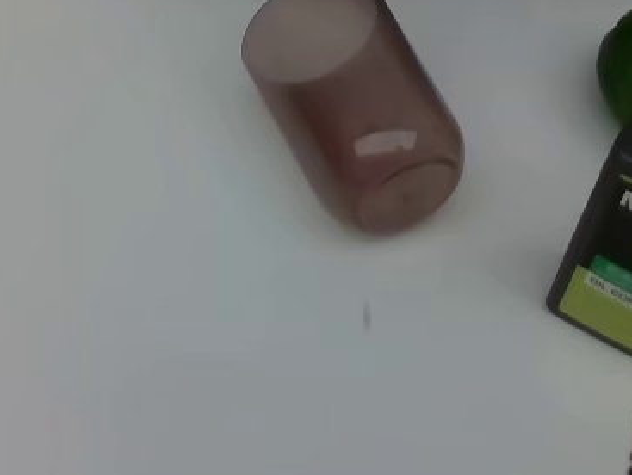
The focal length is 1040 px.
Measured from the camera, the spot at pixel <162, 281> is 427 millimetres away.
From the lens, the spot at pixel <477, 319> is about 425 millimetres away.
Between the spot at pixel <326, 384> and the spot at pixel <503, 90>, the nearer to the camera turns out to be the spot at pixel <326, 384>.
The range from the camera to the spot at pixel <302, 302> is 425 millimetres.
